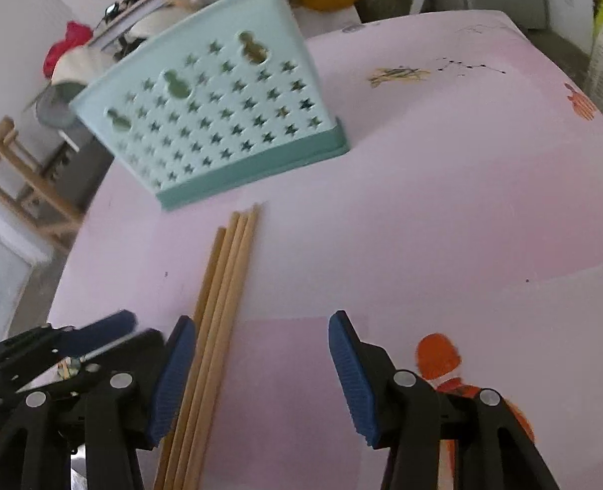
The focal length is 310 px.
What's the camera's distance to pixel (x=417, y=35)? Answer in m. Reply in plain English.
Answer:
From where the picture was taken, pixel (x=417, y=35) is about 0.322 m away.
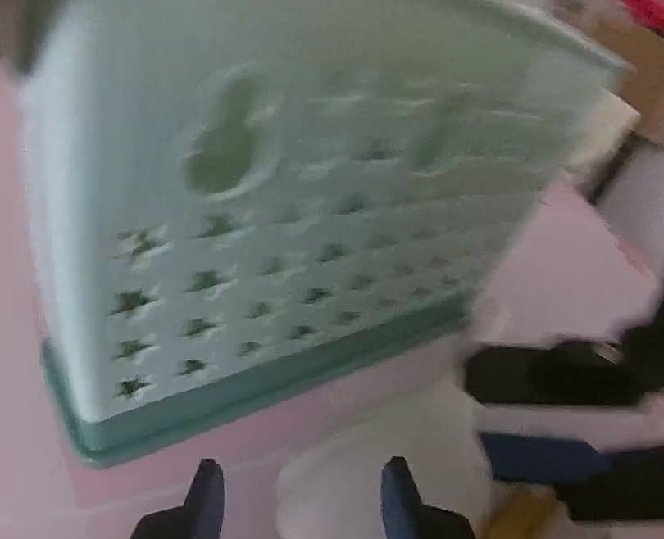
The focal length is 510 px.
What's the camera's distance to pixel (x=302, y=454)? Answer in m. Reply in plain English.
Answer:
From where the picture was taken, pixel (x=302, y=454) is about 0.158 m away.
